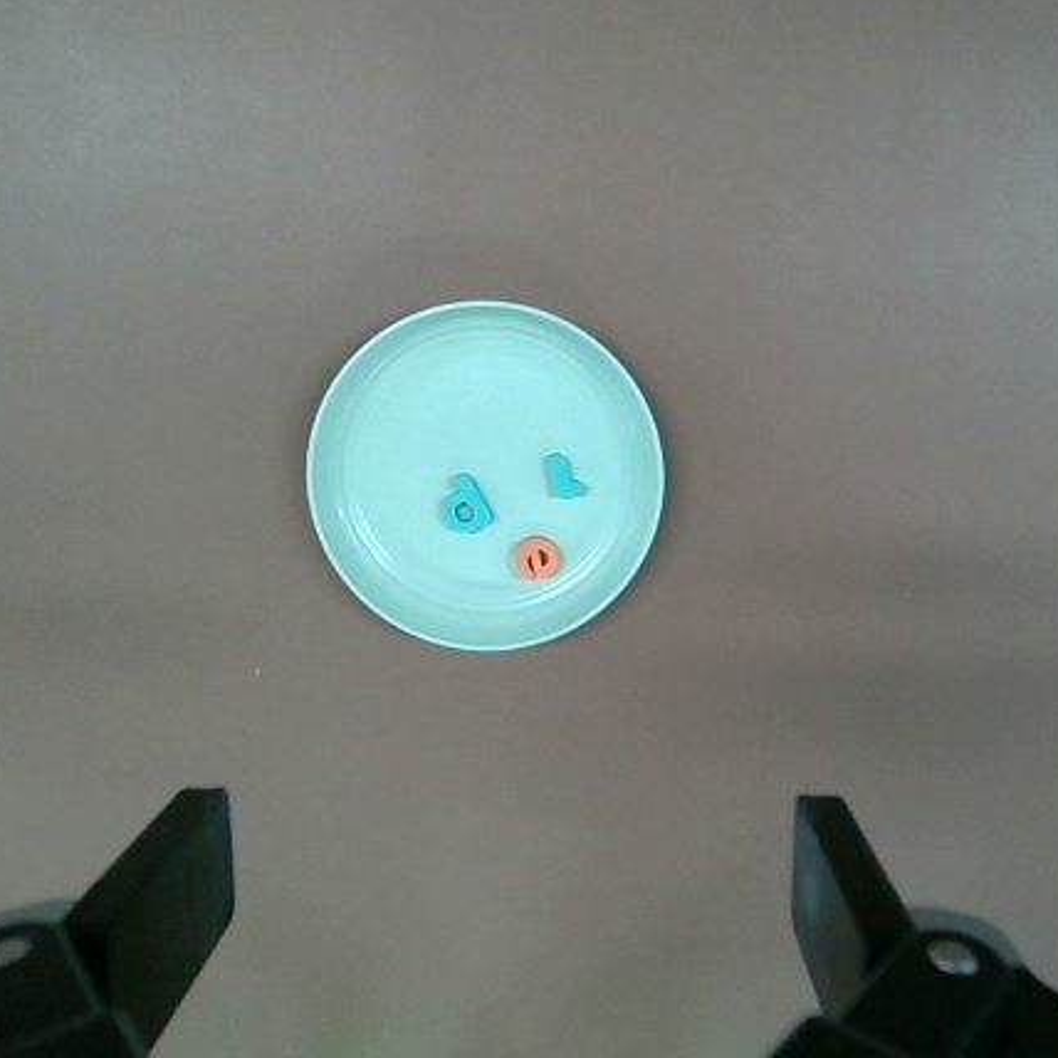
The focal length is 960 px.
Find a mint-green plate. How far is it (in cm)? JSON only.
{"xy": [475, 389], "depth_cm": 54.3}
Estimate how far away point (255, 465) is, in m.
0.554
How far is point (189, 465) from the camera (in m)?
0.553
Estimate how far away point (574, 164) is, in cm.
52.6
